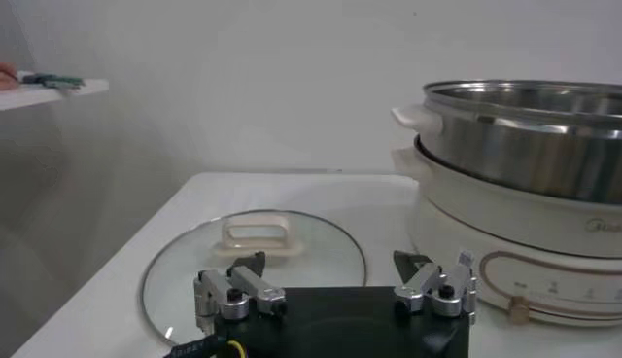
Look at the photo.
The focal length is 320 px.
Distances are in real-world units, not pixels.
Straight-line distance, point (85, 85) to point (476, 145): 58 centimeters.
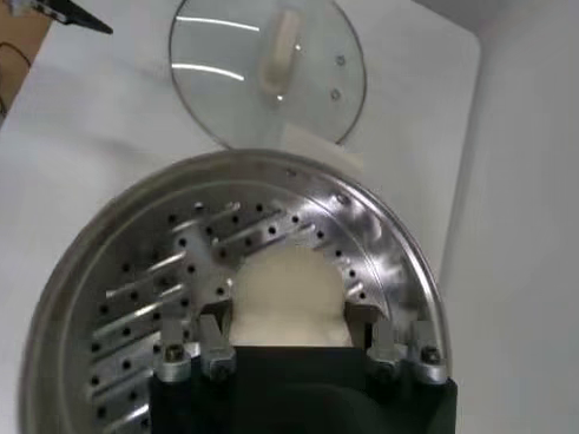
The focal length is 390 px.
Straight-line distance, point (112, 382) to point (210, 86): 37 centimeters.
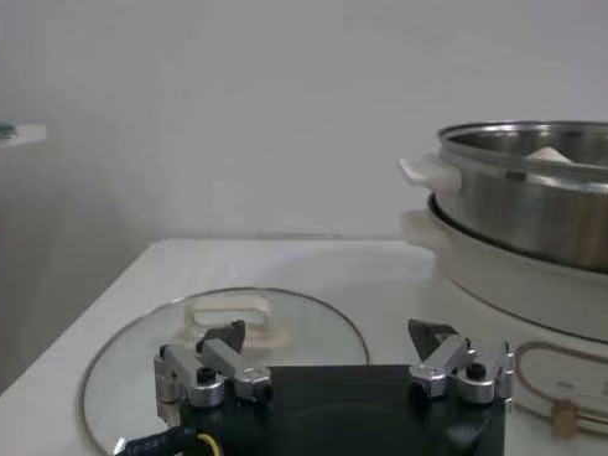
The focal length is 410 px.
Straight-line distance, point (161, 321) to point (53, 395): 14 centimeters.
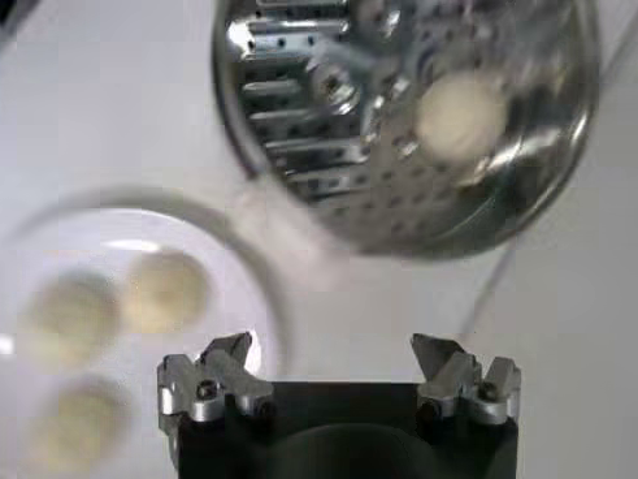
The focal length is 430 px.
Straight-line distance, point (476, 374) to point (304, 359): 35 centimeters.
